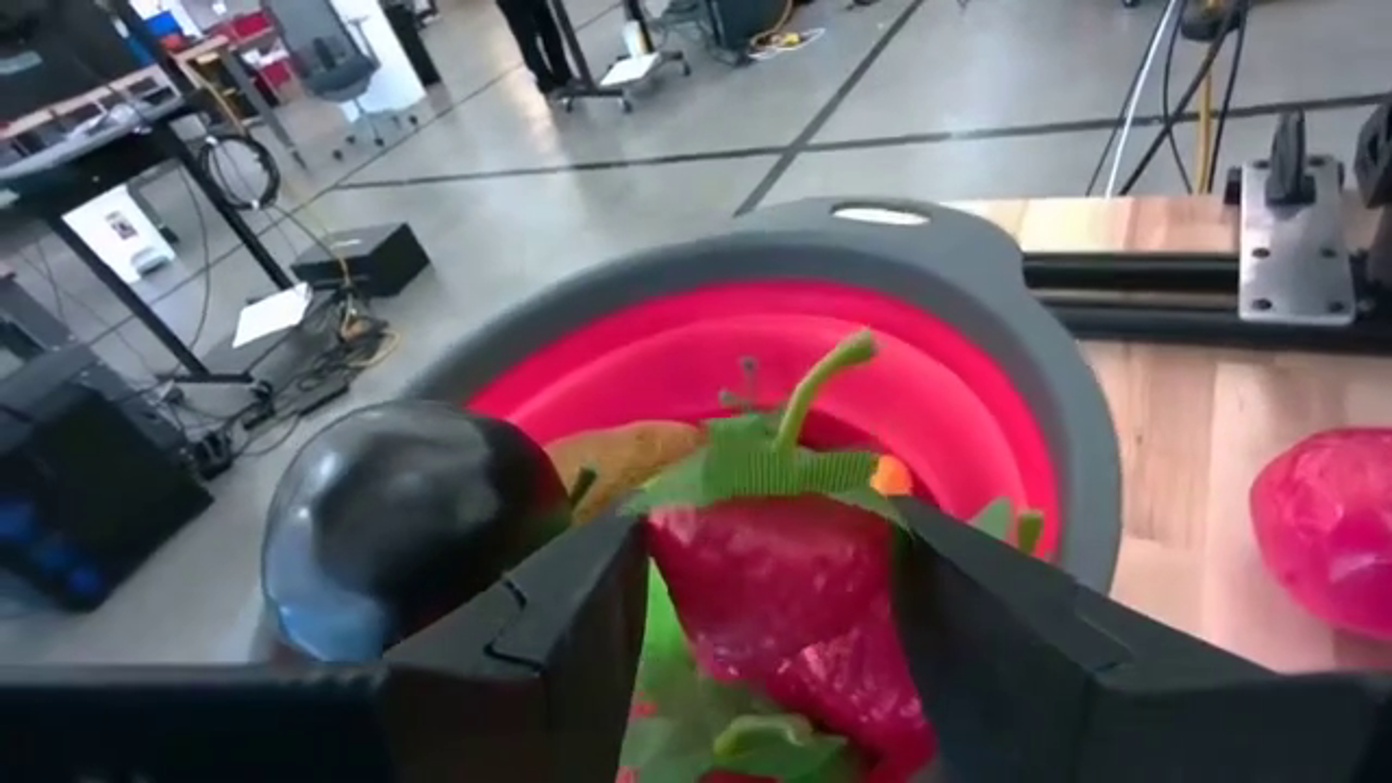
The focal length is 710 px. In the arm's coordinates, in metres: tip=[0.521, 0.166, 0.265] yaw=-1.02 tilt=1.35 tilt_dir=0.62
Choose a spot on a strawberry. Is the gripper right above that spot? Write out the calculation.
Strawberry: pixel (775, 588)
Where the gripper would land: (767, 520)
Offset right in the image ≈ 0.001 m
Offset up in the image ≈ -0.017 m
Image right, in the arm's axes = (cos(yaw), sin(yaw)) = (cos(-1.02), sin(-1.02)) = (0.523, -0.852)
Image up, in the arm's axes = (-sin(yaw), cos(yaw)) = (0.852, 0.523)
Move = offset right · image right + offset up · image up = 0.001 · (0.523, -0.852) + (-0.017) · (0.852, 0.523) = (-0.014, -0.010) m
New position = tip + move = (0.521, 0.166) + (-0.014, -0.010) = (0.507, 0.156) m
Distance to move = √((-0.014)² + (-0.010)²) = 0.017 m
Lined up (within 0.02 m)? 0.017 < 0.02, so yes
